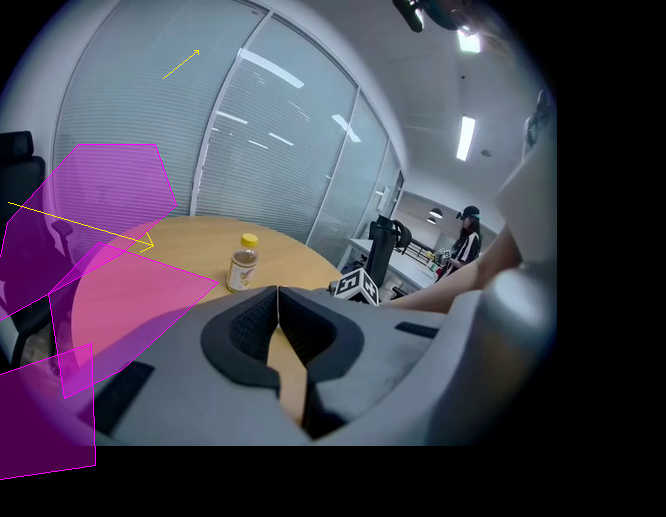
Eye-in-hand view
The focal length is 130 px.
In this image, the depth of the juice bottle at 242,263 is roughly 12.1 inches.
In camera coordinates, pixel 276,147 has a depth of 32.9 inches.
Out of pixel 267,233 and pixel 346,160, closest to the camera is pixel 267,233.
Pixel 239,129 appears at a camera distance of 26.6 inches.
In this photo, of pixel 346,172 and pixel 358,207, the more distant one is pixel 358,207.
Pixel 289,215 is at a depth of 45.2 inches.
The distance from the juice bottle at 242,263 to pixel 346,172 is 56.7 inches.
